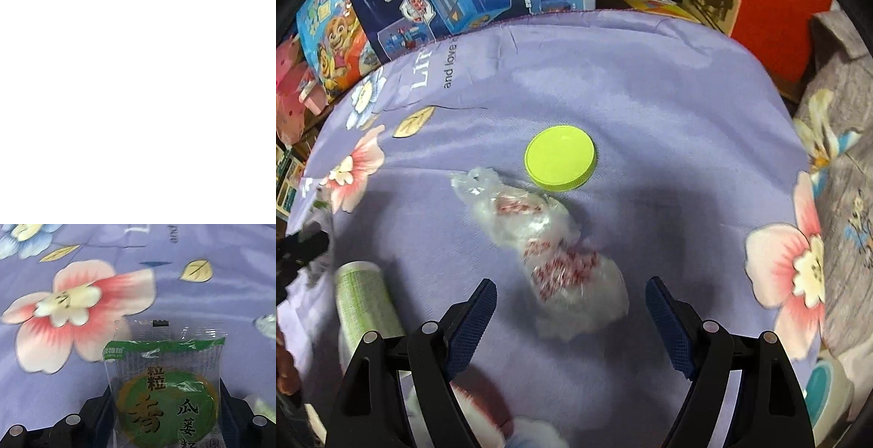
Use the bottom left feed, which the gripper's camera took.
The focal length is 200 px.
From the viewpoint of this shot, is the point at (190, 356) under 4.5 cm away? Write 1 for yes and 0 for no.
0
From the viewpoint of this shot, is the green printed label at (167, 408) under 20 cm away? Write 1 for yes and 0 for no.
1
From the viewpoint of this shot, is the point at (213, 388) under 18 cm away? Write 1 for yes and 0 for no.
1
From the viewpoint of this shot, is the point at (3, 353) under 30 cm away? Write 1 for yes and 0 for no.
1
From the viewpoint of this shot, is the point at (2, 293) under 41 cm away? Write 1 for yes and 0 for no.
1
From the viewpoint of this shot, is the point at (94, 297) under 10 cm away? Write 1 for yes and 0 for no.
0
